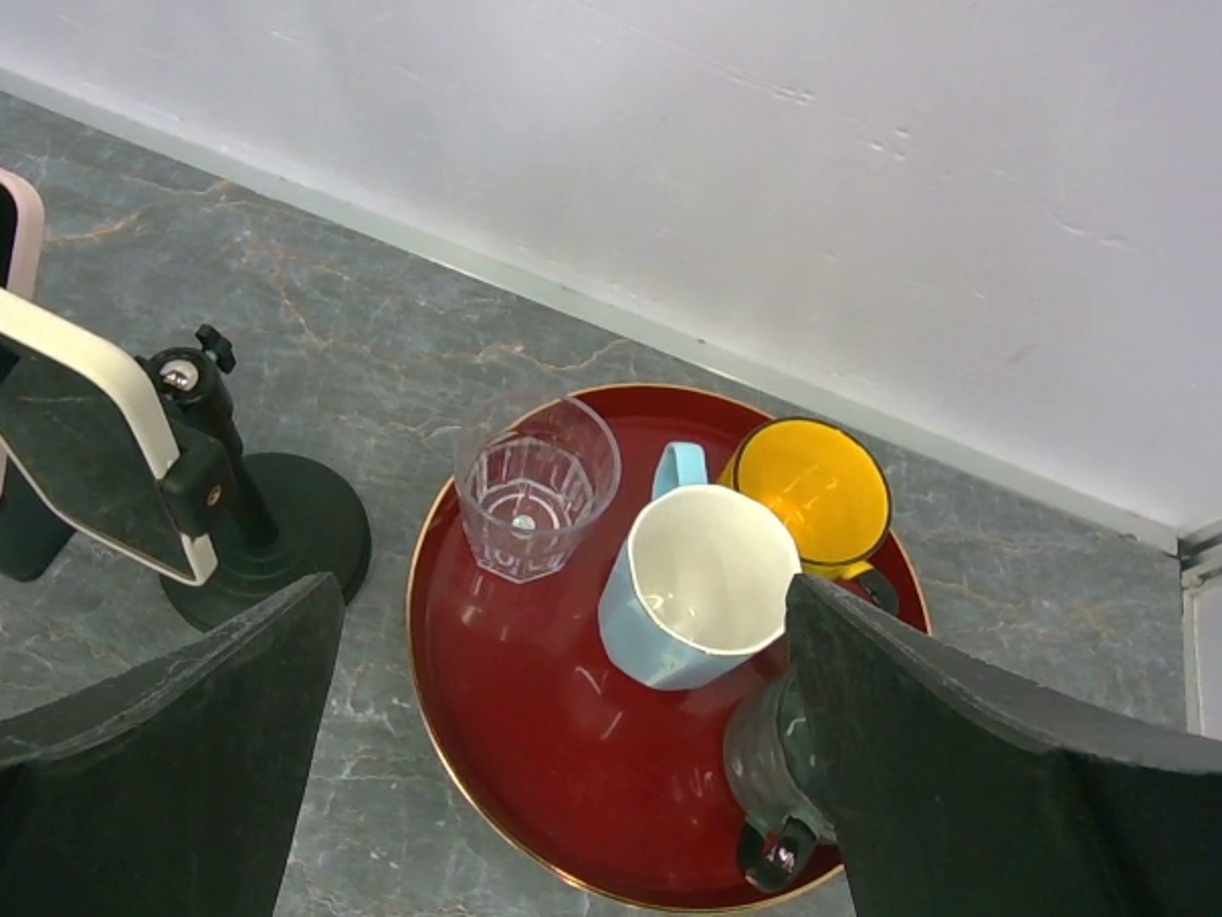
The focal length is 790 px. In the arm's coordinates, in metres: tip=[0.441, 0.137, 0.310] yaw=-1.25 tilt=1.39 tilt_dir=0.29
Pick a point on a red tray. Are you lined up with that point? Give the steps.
Red tray: pixel (596, 768)
Where the gripper would land if lowered vertically: (474, 803)
Error right in the picture ≈ 0.064 m
Error up in the picture ≈ 0.021 m
Picture right, in the arm's axes = (cos(yaw), sin(yaw)) = (cos(-1.25), sin(-1.25)) = (0.315, -0.949)
Picture up, in the arm's axes = (-sin(yaw), cos(yaw)) = (0.949, 0.315)
Move = error right × picture right + error up × picture up = 0.064 × (0.315, -0.949) + 0.021 × (0.949, 0.315) = (0.040, -0.054) m
New position = tip + move = (0.441, 0.137) + (0.040, -0.054) = (0.481, 0.083) m
Distance to move = √(0.040² + (-0.054)²) = 0.067 m
Lined up (within 0.02 m)? 0.067 ≥ 0.02, so no
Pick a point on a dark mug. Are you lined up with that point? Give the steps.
Dark mug: pixel (770, 768)
Where the gripper would land if lowered vertically: (474, 803)
Error right in the picture ≈ 0.131 m
Error up in the picture ≈ 0.010 m
Picture right, in the arm's axes = (cos(yaw), sin(yaw)) = (cos(-1.25), sin(-1.25)) = (0.315, -0.949)
Picture up, in the arm's axes = (-sin(yaw), cos(yaw)) = (0.949, 0.315)
Move = error right × picture right + error up × picture up = 0.131 × (0.315, -0.949) + 0.010 × (0.949, 0.315) = (0.051, -0.121) m
New position = tip + move = (0.441, 0.137) + (0.051, -0.121) = (0.492, 0.016) m
Distance to move = √(0.051² + (-0.121)²) = 0.131 m
Lined up (within 0.02 m)? 0.131 ≥ 0.02, so no
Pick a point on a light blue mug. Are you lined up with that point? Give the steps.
Light blue mug: pixel (693, 594)
Where the gripper would land if lowered vertically: (474, 803)
Error right in the picture ≈ 0.112 m
Error up in the picture ≈ 0.107 m
Picture right, in the arm's axes = (cos(yaw), sin(yaw)) = (cos(-1.25), sin(-1.25)) = (0.315, -0.949)
Picture up, in the arm's axes = (-sin(yaw), cos(yaw)) = (0.949, 0.315)
Move = error right × picture right + error up × picture up = 0.112 × (0.315, -0.949) + 0.107 × (0.949, 0.315) = (0.137, -0.073) m
New position = tip + move = (0.441, 0.137) + (0.137, -0.073) = (0.578, 0.064) m
Distance to move = √(0.137² + (-0.073)²) = 0.155 m
Lined up (within 0.02 m)? 0.155 ≥ 0.02, so no
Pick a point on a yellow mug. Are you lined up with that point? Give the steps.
Yellow mug: pixel (798, 465)
Where the gripper would land if lowered vertically: (474, 803)
Error right in the picture ≈ 0.171 m
Error up in the picture ≈ 0.176 m
Picture right, in the arm's axes = (cos(yaw), sin(yaw)) = (cos(-1.25), sin(-1.25)) = (0.315, -0.949)
Picture up, in the arm's axes = (-sin(yaw), cos(yaw)) = (0.949, 0.315)
Move = error right × picture right + error up × picture up = 0.171 × (0.315, -0.949) + 0.176 × (0.949, 0.315) = (0.221, -0.107) m
New position = tip + move = (0.441, 0.137) + (0.221, -0.107) = (0.662, 0.030) m
Distance to move = √(0.221² + (-0.107)²) = 0.246 m
Lined up (within 0.02 m)? 0.246 ≥ 0.02, so no
